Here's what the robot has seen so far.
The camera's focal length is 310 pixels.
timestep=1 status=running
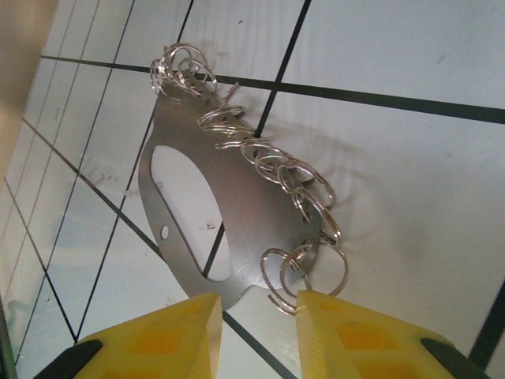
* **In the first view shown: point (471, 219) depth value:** 3.2 in
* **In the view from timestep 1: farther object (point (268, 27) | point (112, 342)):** point (268, 27)
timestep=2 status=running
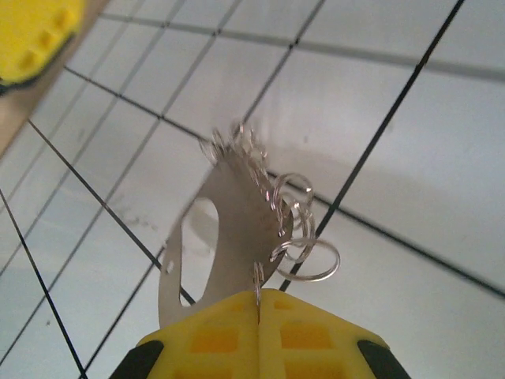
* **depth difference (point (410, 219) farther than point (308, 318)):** 3.3 in
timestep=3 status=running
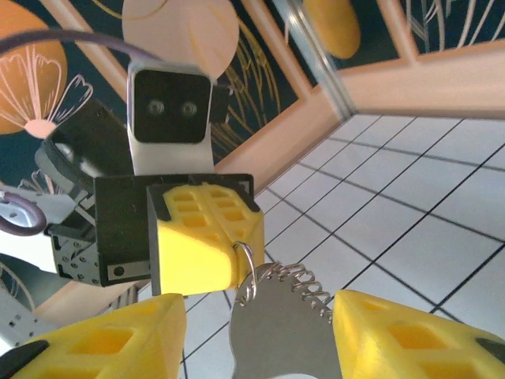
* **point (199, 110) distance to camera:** 7.1 in
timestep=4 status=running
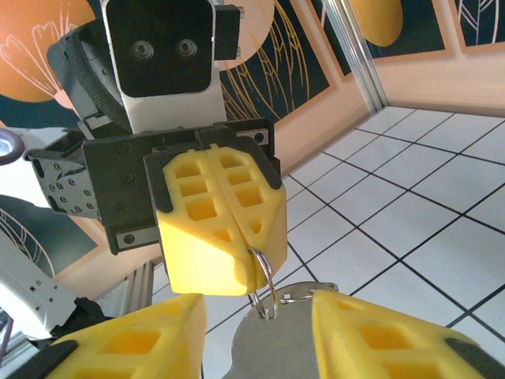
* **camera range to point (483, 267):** 12.9 in
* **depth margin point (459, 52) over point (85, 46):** 13.2 in
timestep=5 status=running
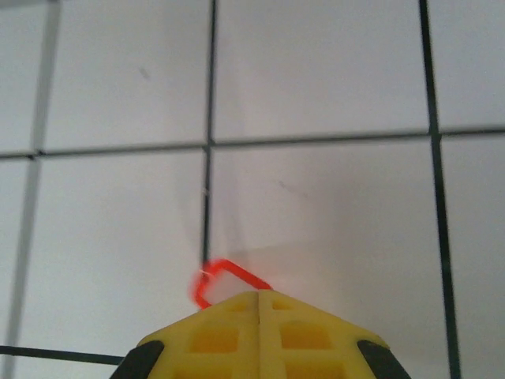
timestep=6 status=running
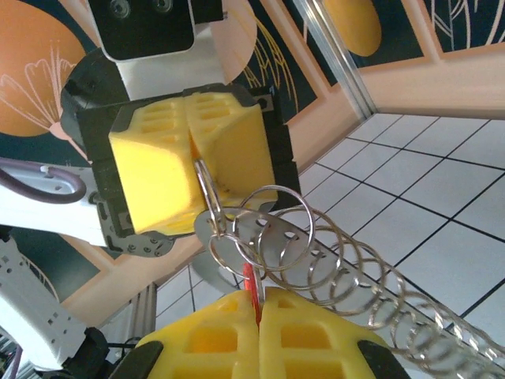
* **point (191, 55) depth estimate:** 6.1 in
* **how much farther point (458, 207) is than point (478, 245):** 2.2 in
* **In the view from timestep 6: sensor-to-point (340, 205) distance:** 22.6 in
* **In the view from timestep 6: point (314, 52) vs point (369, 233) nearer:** point (369, 233)
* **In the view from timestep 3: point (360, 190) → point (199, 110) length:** 16.8 in
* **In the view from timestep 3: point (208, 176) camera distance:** 7.2 in
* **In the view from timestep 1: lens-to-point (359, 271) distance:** 3.8 in
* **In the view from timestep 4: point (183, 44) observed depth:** 5.2 in
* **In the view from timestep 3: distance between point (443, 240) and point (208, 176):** 12.7 in
